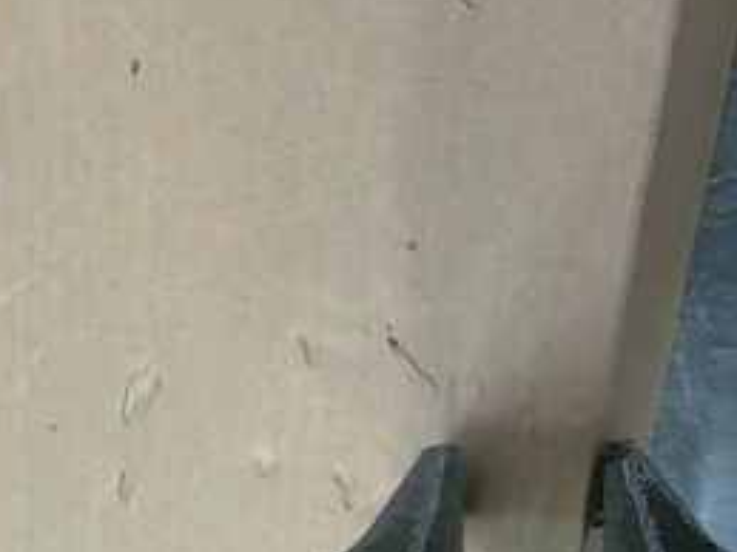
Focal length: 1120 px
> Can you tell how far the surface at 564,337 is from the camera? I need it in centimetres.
13.5 centimetres.
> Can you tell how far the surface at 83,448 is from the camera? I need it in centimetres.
18.0 centimetres.
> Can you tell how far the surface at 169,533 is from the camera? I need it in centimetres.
17.5 centimetres.
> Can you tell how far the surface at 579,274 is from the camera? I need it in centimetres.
13.2 centimetres.
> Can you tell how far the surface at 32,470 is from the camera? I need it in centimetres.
18.7 centimetres.
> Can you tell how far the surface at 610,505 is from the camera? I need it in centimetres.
12.6 centimetres.
